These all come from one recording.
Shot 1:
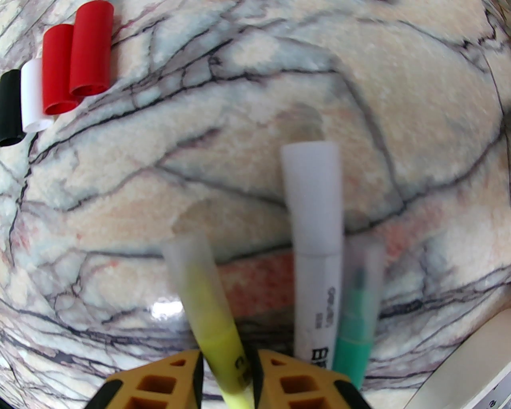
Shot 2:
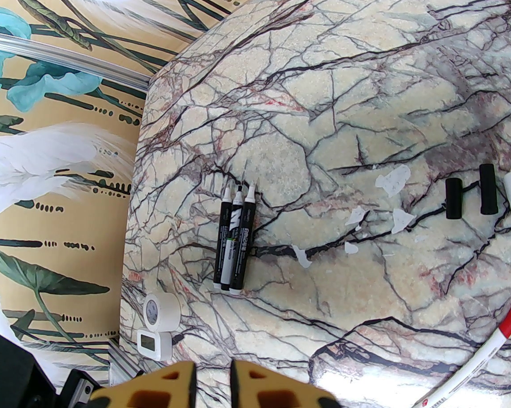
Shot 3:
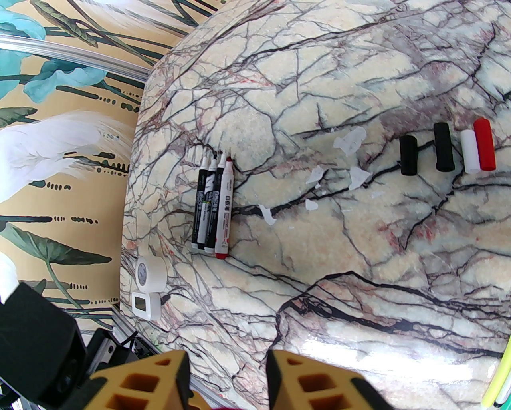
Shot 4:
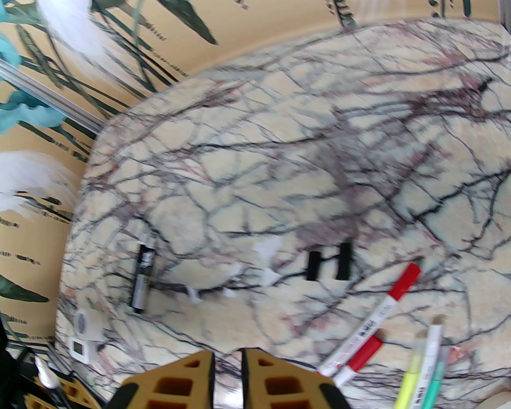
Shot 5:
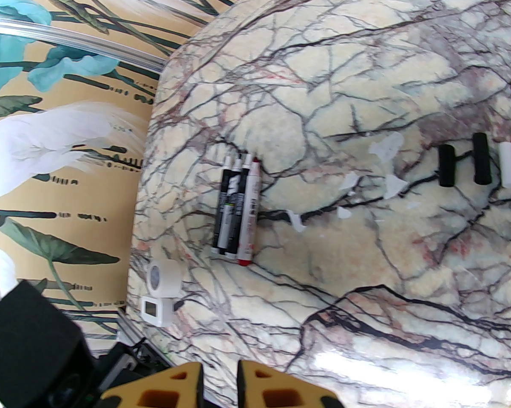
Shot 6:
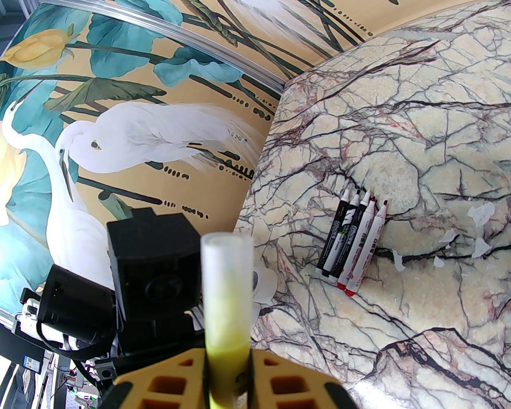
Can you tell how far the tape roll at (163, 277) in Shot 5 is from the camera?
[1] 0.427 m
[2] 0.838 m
1
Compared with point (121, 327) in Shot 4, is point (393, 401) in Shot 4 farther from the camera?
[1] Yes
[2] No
2
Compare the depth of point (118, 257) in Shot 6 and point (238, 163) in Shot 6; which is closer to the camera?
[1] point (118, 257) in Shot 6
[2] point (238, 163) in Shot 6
1
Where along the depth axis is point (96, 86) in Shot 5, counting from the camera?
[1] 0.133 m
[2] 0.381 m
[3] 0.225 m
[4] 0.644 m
4
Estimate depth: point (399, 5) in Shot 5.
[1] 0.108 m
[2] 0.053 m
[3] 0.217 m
3
